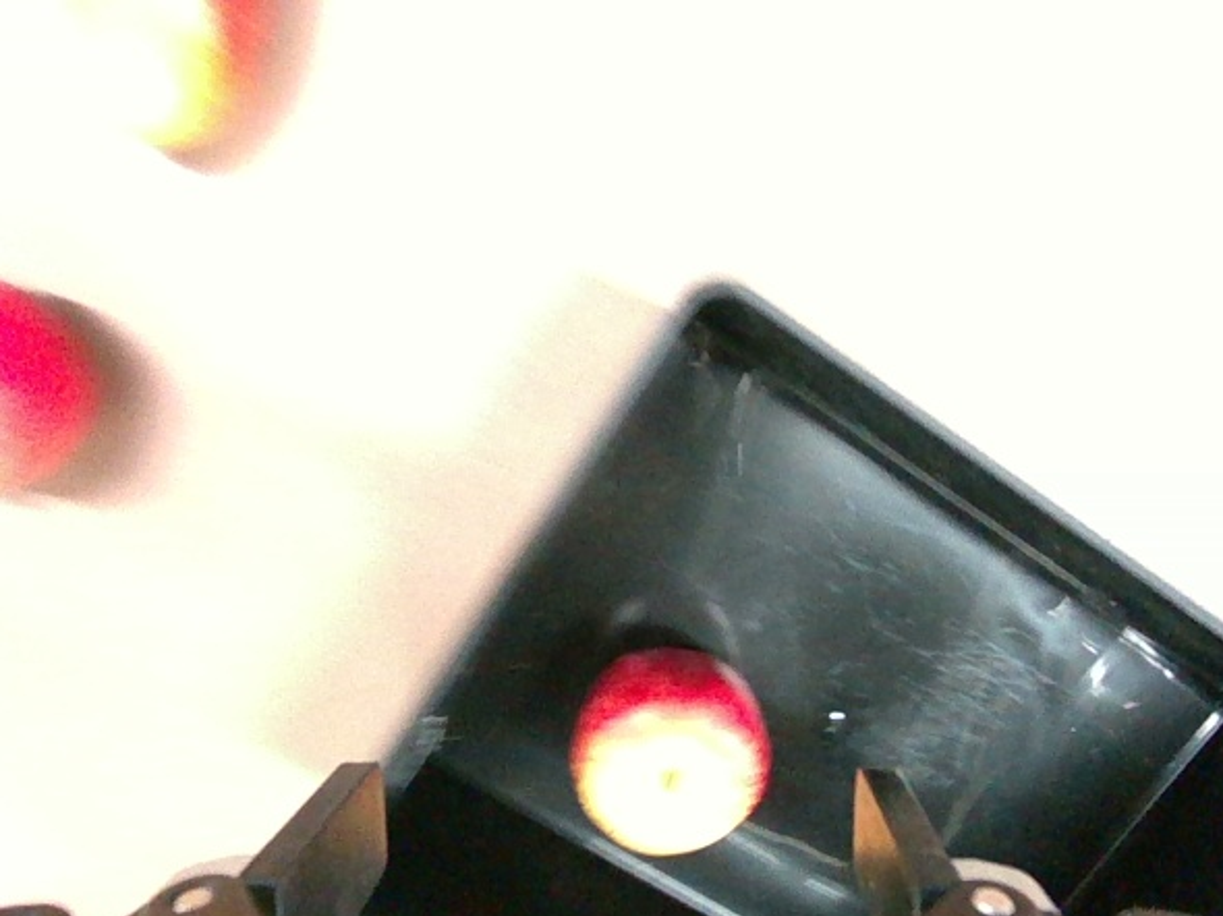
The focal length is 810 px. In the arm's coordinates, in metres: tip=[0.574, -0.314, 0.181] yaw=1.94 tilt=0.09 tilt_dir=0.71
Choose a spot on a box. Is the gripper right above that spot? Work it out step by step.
Box: at (954, 622)
Where the gripper would land: (633, 580)
Gap right in the picture ≈ 0.138 m
Gap up in the picture ≈ -0.022 m
Picture right, in the arm's axes = (cos(yaw), sin(yaw)) = (cos(1.94), sin(1.94)) = (-0.361, 0.933)
Picture up, in the arm's axes = (-sin(yaw), cos(yaw)) = (-0.933, -0.361)
Move = gap right × picture right + gap up × picture up = 0.138 × (-0.361, 0.933) + (-0.022) × (-0.933, -0.361) = (-0.029, 0.137) m
New position = tip + move = (0.574, -0.314) + (-0.029, 0.137) = (0.545, -0.177) m
Length of the move = √((-0.029)² + 0.137²) = 0.140 m
Lined up (within 0.02 m)? 0.140 ≥ 0.02, so no
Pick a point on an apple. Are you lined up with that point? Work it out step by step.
Apple: at (668, 751)
Where the gripper would land: (633, 580)
Gap right in the picture ≈ 0.012 m
Gap up in the picture ≈ -0.046 m
Picture right, in the arm's axes = (cos(yaw), sin(yaw)) = (cos(1.94), sin(1.94)) = (-0.361, 0.933)
Picture up, in the arm's axes = (-sin(yaw), cos(yaw)) = (-0.933, -0.361)
Move = gap right × picture right + gap up × picture up = 0.012 × (-0.361, 0.933) + (-0.046) × (-0.933, -0.361) = (0.039, 0.028) m
New position = tip + move = (0.574, -0.314) + (0.039, 0.028) = (0.613, -0.286) m
Length of the move = √(0.039² + 0.028²) = 0.048 m
Lined up (within 0.02 m)? 0.048 ≥ 0.02, so no
